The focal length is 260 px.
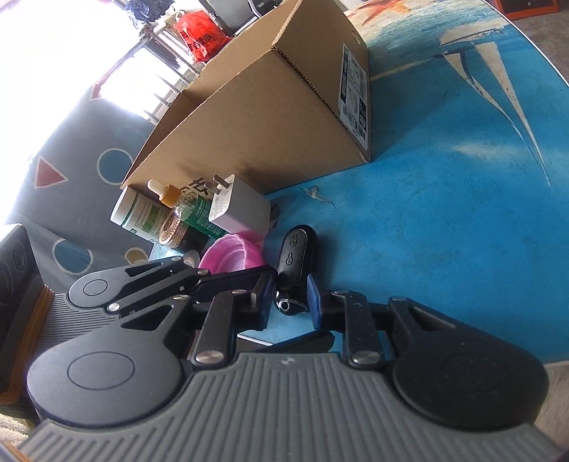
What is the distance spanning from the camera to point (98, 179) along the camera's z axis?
114.9cm

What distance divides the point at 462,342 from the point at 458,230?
3.76 inches

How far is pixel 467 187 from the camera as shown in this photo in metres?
0.14

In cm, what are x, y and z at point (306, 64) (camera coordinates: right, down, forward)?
(1.1, -9.7, 14.9)

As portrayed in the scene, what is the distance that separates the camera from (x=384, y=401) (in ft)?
0.14

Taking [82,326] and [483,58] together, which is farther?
[483,58]

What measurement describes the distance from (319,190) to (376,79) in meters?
0.15

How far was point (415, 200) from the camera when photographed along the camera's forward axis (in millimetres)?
161

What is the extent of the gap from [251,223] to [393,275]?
0.13 m

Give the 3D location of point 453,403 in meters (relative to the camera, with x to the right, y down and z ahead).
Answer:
(0.033, 0.037, 0.036)

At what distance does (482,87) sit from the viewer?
0.508ft

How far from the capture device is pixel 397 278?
145 millimetres

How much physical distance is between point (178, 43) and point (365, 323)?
89.77 inches

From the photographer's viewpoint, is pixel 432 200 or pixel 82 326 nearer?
pixel 82 326

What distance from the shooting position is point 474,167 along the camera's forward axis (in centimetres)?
13.9

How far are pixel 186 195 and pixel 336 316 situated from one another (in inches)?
8.43

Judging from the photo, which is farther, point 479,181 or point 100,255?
point 100,255

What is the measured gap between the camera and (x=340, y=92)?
0.591 feet

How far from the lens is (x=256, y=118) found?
0.586 feet

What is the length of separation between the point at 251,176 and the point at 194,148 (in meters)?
0.06

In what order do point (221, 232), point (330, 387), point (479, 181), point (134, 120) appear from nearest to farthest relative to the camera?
point (330, 387) < point (479, 181) < point (221, 232) < point (134, 120)

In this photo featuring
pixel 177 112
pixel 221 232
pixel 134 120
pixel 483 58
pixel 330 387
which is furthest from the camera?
pixel 134 120

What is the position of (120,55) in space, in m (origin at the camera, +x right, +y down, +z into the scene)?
(-1.151, -1.111, 1.306)
